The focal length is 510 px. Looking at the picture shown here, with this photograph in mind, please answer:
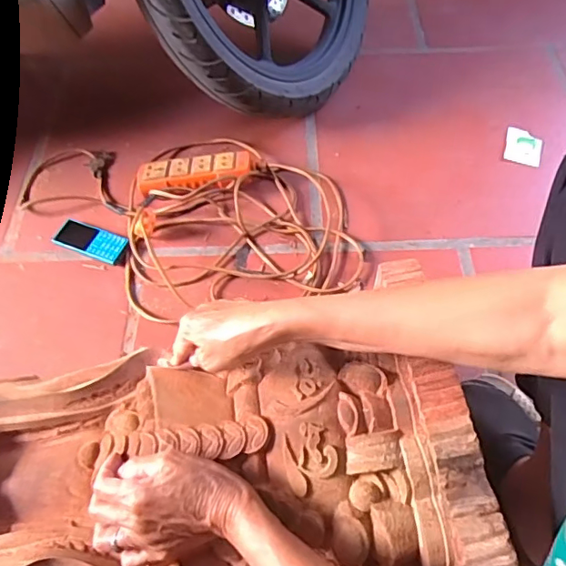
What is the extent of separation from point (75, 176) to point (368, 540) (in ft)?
2.516

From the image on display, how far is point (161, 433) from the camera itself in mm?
466

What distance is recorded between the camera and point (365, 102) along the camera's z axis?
998 mm

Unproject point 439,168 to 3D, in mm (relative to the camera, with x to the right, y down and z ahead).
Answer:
(279, -203, 910)

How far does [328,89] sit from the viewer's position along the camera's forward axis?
0.941 m

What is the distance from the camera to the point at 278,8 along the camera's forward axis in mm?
965

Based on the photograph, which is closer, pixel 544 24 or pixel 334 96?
pixel 334 96

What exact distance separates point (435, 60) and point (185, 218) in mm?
647

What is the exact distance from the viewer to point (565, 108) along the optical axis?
99.2cm

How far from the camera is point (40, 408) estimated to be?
20.76 inches

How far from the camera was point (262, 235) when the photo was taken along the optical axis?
833 mm

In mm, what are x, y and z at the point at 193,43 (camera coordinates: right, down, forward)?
(-130, -348, 741)

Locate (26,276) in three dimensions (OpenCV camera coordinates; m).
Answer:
(-0.407, -0.011, 0.812)

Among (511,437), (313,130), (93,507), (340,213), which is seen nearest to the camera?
(93,507)

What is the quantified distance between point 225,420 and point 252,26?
73.2cm

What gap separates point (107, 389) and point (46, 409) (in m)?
0.062

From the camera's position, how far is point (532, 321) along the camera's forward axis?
1.128ft

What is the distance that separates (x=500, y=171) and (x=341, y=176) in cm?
28.6

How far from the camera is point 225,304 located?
1.511 feet

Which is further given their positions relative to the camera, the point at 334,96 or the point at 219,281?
the point at 334,96

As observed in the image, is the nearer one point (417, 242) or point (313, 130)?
point (417, 242)

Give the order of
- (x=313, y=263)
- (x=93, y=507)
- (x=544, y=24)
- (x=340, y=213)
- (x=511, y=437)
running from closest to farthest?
(x=93, y=507), (x=511, y=437), (x=313, y=263), (x=340, y=213), (x=544, y=24)

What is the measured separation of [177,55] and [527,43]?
0.824 m
